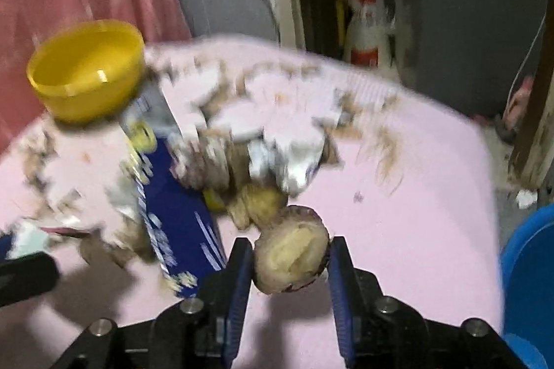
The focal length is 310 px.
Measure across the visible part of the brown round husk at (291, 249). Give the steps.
True size ≈ 2.9 cm
Endpoints: (254, 249), (327, 249)
Apparent size = 327 − 254 = 73 px
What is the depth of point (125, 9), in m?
0.409
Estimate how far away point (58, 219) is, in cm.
18.2
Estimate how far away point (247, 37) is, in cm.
64.7
